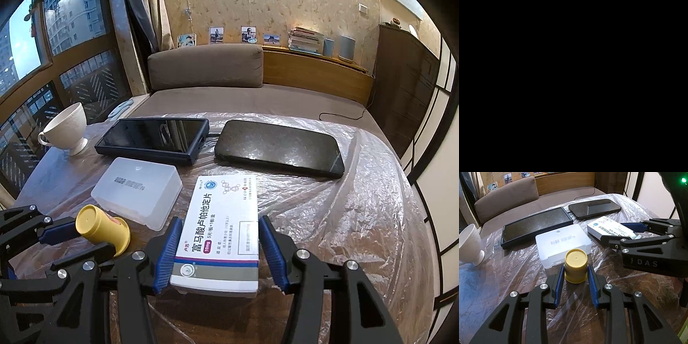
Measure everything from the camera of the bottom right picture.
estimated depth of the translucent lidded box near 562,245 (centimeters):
14
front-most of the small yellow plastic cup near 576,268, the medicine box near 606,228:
small yellow plastic cup
